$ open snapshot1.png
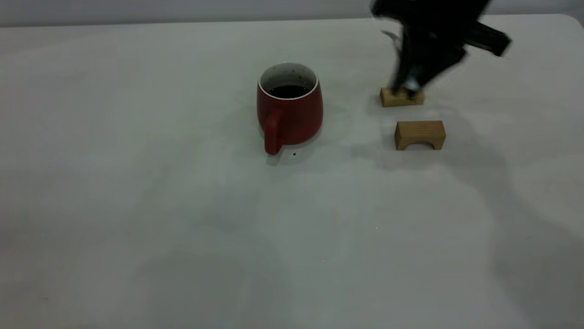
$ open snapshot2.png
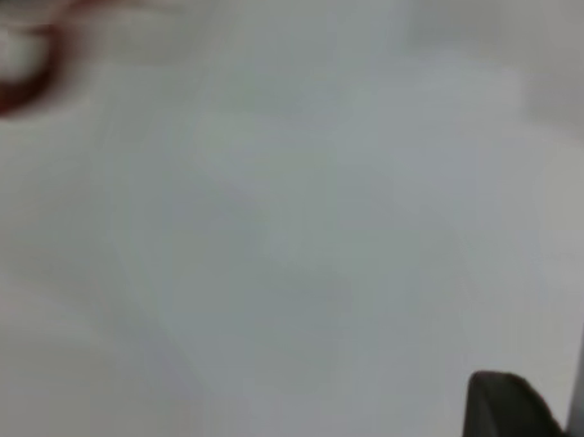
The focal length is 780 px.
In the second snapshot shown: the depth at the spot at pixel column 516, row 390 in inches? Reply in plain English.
Roughly 4.7 inches from the viewpoint.
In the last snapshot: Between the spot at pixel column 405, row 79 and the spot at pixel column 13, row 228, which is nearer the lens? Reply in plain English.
It looks like the spot at pixel column 405, row 79 is nearer.
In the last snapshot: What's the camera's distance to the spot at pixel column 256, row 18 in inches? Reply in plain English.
Estimated at 10.1 inches.
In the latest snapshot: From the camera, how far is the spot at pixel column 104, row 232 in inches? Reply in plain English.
The spot at pixel column 104, row 232 sits about 12.9 inches away.
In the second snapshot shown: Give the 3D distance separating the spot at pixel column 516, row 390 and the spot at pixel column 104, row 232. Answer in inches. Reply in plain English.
Around 9.4 inches.
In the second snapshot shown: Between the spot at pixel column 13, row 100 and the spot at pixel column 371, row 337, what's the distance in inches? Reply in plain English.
Looks like 6.7 inches.
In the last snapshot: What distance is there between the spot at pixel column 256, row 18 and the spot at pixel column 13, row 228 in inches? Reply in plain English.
My estimate is 6.3 inches.
